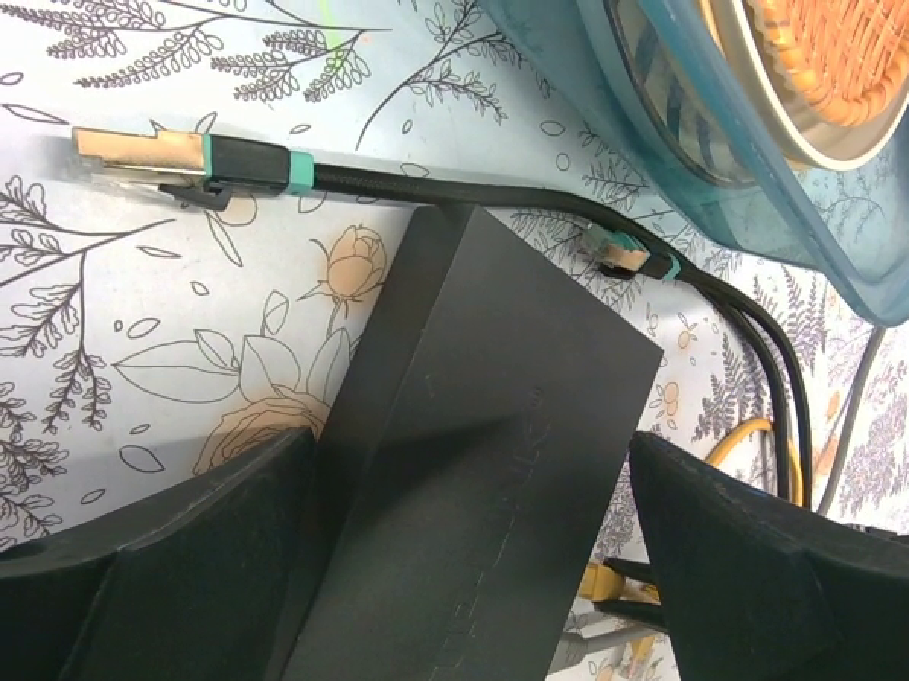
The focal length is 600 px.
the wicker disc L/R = Right.
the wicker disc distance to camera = 7.8in.
